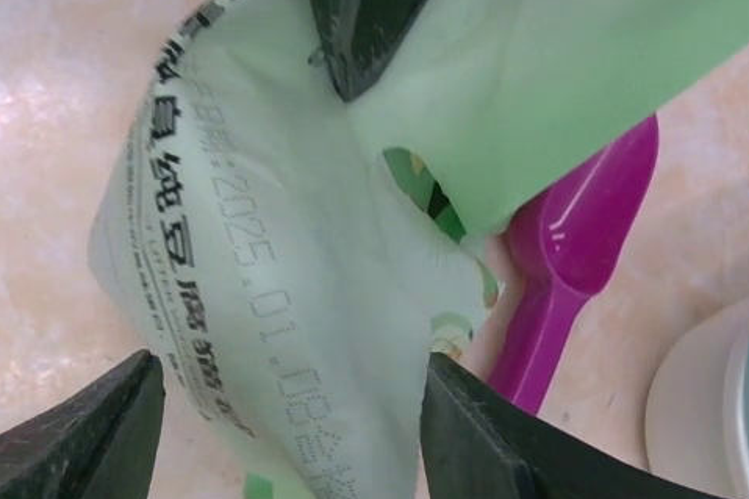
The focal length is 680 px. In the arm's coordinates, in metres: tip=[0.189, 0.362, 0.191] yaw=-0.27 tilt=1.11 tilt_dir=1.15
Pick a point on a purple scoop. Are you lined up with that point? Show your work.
Purple scoop: pixel (569, 227)
Going straight down, the gripper lands at: (292, 364)
Gap right in the image: about 0.190 m
Gap up in the image: about 0.089 m
Image right, in the arm's axes = (cos(yaw), sin(yaw)) = (cos(-0.27), sin(-0.27)) = (0.964, -0.267)
Image up, in the arm's axes = (-sin(yaw), cos(yaw)) = (0.267, 0.964)
Move = gap right * image right + gap up * image up = 0.190 * (0.964, -0.267) + 0.089 * (0.267, 0.964) = (0.207, 0.035) m
Target = tip + move = (0.189, 0.362) + (0.207, 0.035) = (0.396, 0.397) m
Distance to move = sqrt(0.207^2 + 0.035^2) = 0.210 m
Lined up (within 0.02 m)? 0.210 >= 0.02, so no
